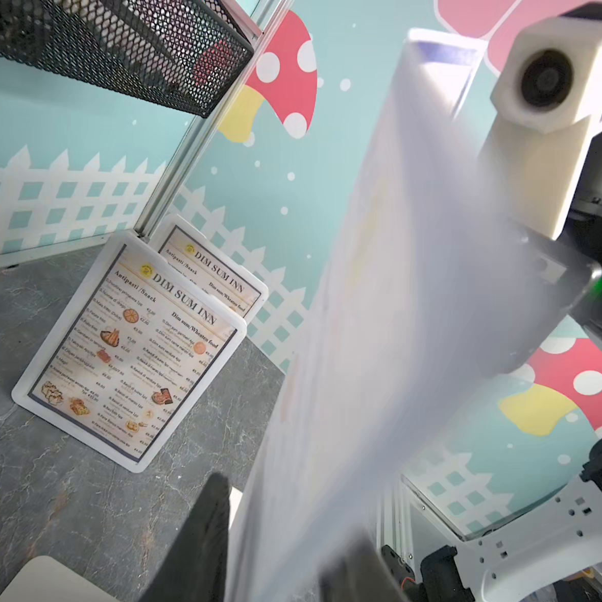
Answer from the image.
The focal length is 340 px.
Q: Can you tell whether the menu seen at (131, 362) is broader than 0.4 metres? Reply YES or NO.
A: NO
